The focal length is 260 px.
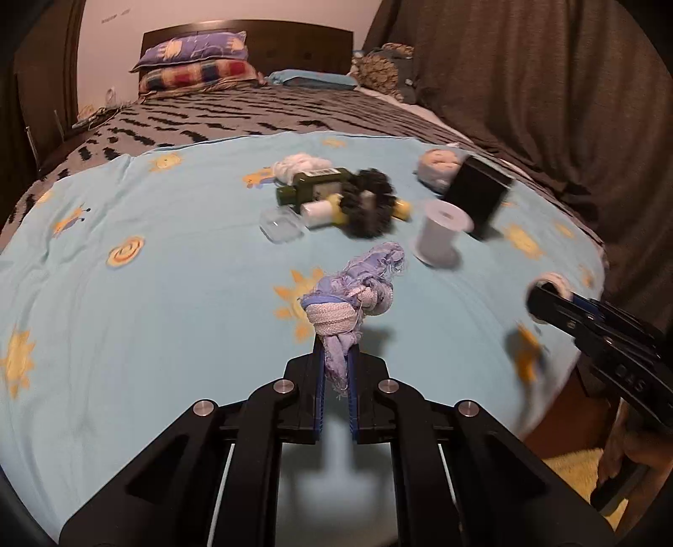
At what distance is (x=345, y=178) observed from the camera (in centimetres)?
25.9

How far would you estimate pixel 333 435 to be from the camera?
119 mm

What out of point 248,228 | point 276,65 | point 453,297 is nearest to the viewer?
point 453,297

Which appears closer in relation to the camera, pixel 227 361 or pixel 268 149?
pixel 227 361

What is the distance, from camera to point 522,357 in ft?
0.541

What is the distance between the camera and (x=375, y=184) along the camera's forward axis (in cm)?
23.4

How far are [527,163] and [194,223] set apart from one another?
1228 millimetres

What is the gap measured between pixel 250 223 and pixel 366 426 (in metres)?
0.212

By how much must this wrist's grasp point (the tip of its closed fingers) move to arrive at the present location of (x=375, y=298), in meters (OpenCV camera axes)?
(0.018, -0.022, -0.012)

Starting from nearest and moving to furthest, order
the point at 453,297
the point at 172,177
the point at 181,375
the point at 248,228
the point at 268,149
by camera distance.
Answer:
1. the point at 181,375
2. the point at 453,297
3. the point at 248,228
4. the point at 172,177
5. the point at 268,149

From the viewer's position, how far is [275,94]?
2.893 feet

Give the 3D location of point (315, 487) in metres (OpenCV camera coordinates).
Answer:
(-0.011, 0.109, 0.097)

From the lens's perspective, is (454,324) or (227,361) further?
(454,324)

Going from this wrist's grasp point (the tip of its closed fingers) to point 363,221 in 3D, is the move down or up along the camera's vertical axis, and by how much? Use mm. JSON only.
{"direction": "up", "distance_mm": 80}

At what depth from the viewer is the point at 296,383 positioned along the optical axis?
0.080 m

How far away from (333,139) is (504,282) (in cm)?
38.0

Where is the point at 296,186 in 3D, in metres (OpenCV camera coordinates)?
(-0.040, -0.084, 0.246)

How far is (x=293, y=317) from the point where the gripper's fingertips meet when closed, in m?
0.047

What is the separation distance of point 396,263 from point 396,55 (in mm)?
1834

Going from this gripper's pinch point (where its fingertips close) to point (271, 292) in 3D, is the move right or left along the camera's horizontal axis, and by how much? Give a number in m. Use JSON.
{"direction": "left", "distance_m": 0.046}

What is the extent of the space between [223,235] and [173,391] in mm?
142

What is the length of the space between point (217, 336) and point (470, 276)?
0.219 meters

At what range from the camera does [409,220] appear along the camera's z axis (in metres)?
0.276

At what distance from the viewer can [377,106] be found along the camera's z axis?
1024mm

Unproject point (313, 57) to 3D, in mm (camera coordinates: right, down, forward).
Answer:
(-157, -1478, 1333)

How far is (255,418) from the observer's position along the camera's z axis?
0.061 m

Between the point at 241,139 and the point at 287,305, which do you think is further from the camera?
the point at 241,139
